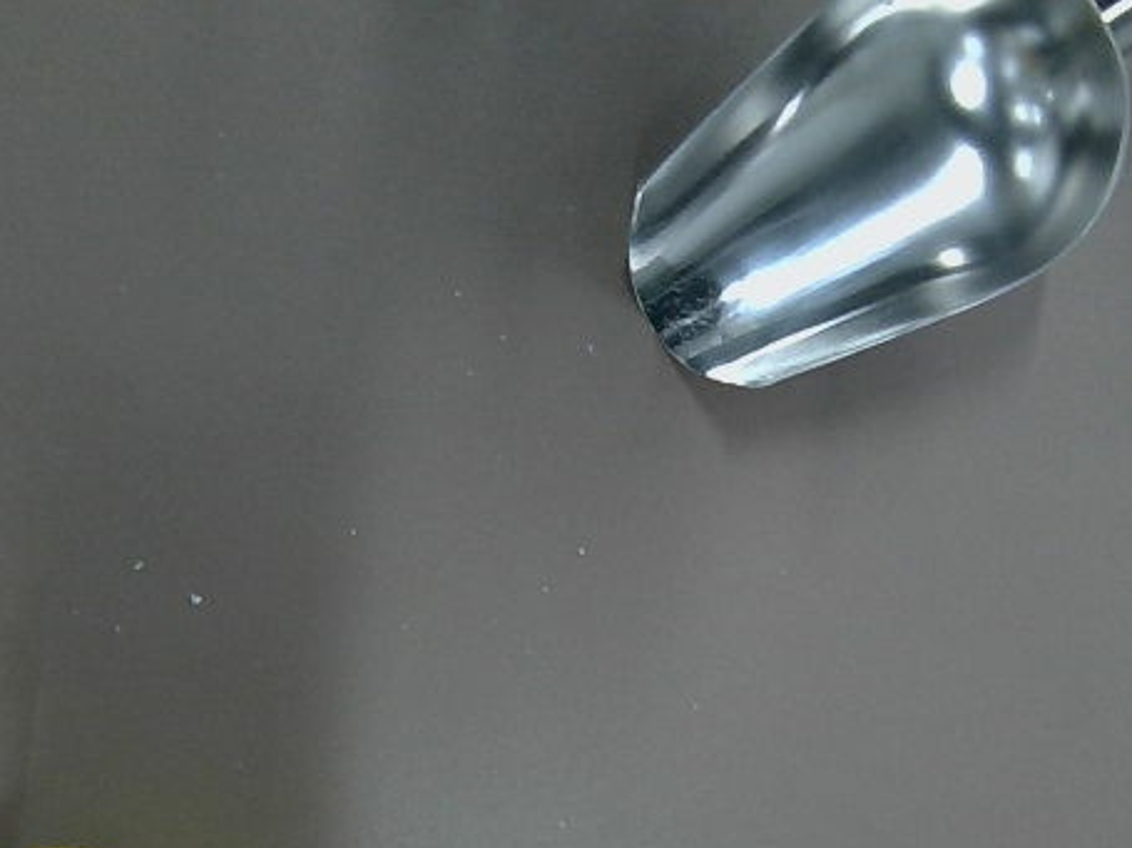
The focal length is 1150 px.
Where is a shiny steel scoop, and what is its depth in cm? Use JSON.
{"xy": [921, 147], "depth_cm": 34.0}
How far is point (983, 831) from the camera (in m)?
0.382
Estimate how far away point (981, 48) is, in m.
0.334
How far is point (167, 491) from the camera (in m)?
0.351
